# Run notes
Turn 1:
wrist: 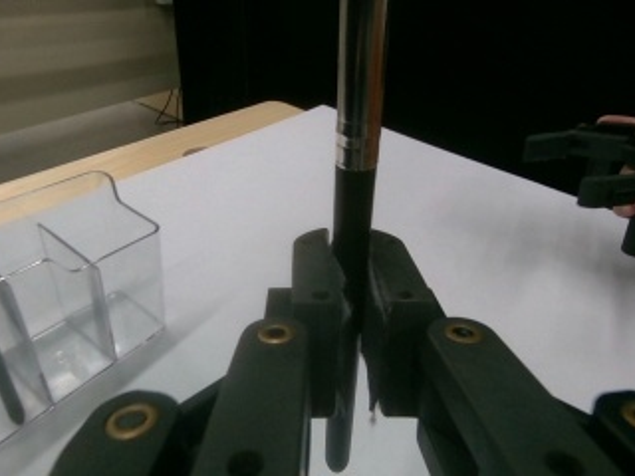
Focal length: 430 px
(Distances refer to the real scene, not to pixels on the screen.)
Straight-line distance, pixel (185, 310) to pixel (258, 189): 0.191 metres.
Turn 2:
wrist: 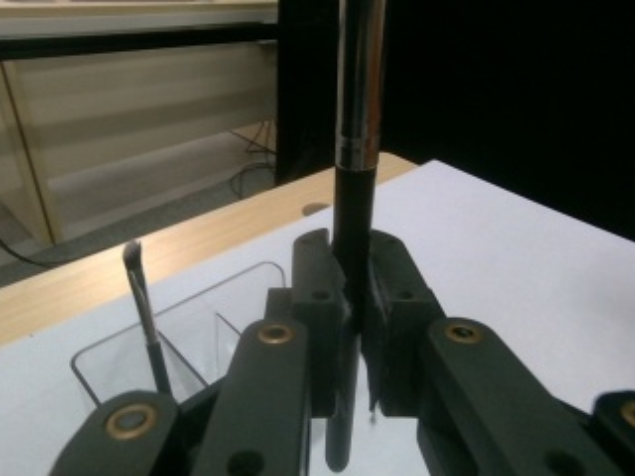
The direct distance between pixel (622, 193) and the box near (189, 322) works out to 1.015 metres.
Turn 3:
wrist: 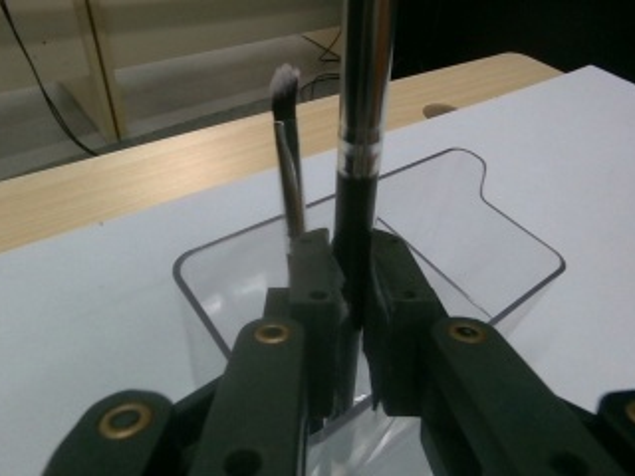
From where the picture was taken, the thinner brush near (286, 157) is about 0.107 metres away.
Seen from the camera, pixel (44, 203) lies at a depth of 0.293 metres.
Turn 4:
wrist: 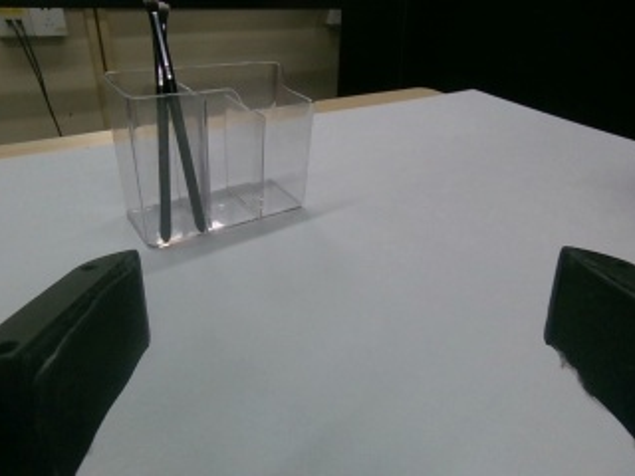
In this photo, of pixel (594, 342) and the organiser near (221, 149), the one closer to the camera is pixel (594, 342).
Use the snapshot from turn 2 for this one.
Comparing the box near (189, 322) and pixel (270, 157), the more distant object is pixel (270, 157).
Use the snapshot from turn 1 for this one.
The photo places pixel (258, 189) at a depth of 0.469 metres.
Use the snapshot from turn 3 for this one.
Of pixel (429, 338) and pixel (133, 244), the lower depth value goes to pixel (429, 338).
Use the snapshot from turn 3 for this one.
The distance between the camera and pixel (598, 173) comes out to 0.372 metres.
